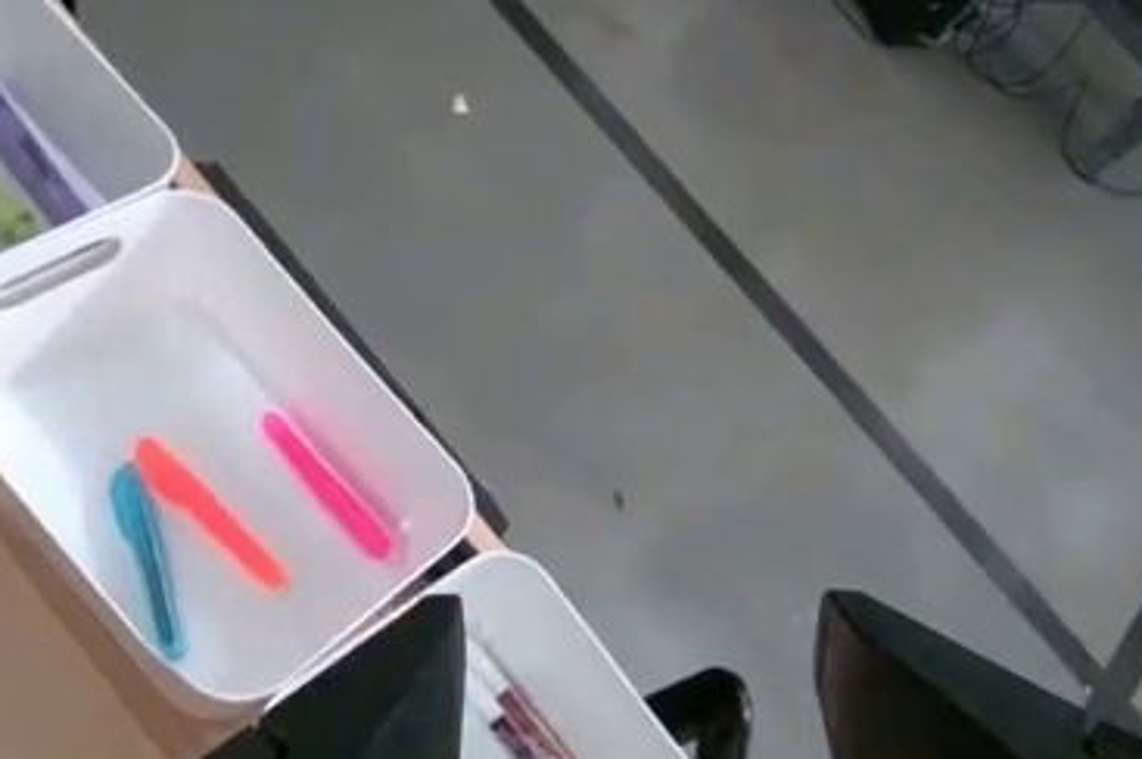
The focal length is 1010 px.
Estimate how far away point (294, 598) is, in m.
0.45
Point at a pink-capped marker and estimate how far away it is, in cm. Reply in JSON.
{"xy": [340, 502], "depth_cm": 46.8}
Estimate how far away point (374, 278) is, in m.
1.60
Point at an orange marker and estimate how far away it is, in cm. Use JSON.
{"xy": [175, 486], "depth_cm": 44.3}
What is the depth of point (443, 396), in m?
1.55
